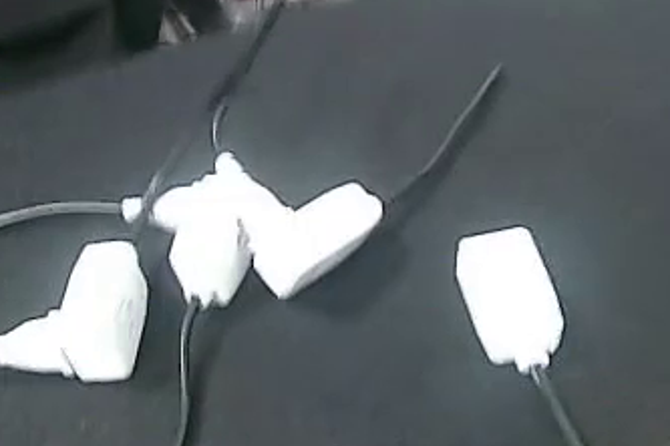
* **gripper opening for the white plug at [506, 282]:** 3.2 centimeters
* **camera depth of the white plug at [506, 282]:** 33.0 centimeters
